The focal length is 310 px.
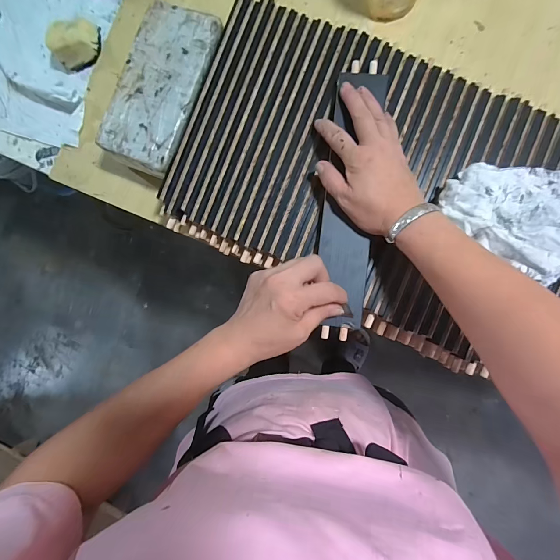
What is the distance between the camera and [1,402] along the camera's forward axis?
1339mm

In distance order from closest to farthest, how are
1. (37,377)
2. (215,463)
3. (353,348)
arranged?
1. (215,463)
2. (353,348)
3. (37,377)

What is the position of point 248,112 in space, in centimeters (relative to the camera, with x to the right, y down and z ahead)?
(-3.9, -20.8, 37.7)

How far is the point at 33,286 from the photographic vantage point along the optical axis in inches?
54.96

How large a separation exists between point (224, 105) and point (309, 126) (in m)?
0.111

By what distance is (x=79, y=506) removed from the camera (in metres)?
0.249

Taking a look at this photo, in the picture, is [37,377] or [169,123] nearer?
[169,123]

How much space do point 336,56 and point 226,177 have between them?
19.6 cm

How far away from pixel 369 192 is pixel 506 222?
0.152 metres

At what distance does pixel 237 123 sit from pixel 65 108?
0.979ft

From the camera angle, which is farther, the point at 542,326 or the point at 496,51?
the point at 496,51

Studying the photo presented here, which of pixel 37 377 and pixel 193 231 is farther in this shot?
pixel 37 377

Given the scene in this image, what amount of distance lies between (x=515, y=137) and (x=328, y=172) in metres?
0.217

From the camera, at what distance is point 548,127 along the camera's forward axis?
346 millimetres

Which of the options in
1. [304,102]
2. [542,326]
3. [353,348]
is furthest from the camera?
[353,348]

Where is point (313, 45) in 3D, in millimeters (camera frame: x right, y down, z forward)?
(40, -286, 372)

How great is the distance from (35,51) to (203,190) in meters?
0.399

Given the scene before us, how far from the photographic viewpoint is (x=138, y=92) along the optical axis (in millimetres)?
379

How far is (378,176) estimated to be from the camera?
0.304 m

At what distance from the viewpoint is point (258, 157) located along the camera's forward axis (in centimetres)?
37.4

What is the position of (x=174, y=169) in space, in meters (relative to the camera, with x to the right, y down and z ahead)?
(-0.133, -0.140, 0.383)

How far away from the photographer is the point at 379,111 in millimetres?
332

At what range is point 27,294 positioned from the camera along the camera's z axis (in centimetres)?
140.2
